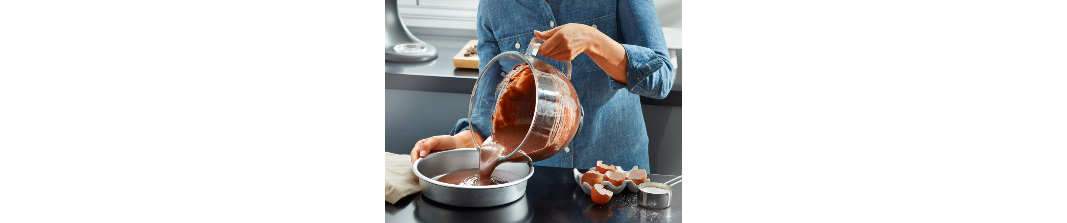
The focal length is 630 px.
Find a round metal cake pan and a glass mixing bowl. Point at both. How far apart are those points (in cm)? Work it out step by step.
Round metal cake pan: at (467, 192), depth ≈ 120.5 cm
Glass mixing bowl: at (544, 104), depth ≈ 117.8 cm
Difference across the image ≈ 22.2 cm
Depth difference = 120.5 - 117.8 = 2.7 cm
Straight-line distance = √(difference across the image² + depth difference²) = √(22.2² + 2.7²) = 22.4 cm
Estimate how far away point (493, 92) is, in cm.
142.5
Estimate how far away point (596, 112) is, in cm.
170.4
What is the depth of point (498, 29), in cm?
173.2
